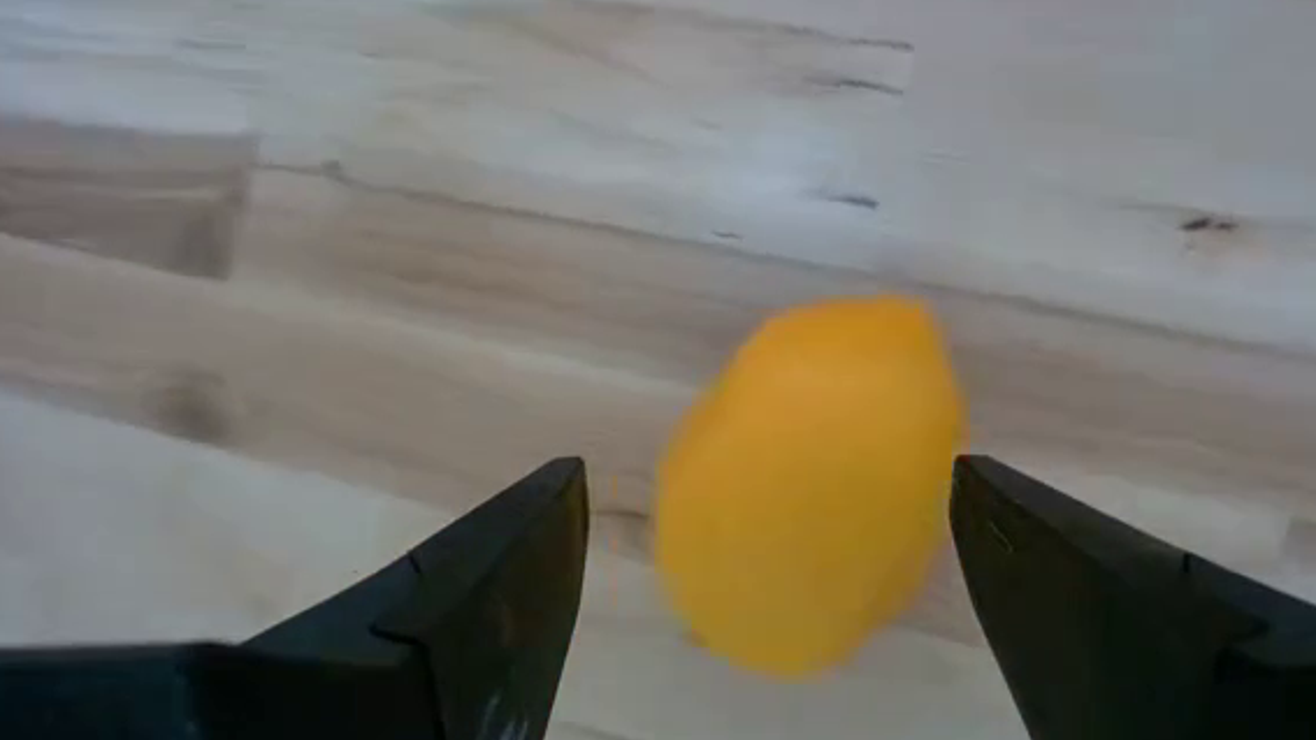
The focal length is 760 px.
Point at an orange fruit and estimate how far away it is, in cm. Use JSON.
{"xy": [801, 476], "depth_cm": 12.8}
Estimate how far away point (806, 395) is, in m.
0.131
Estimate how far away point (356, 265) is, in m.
0.193
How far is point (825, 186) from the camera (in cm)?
17.6
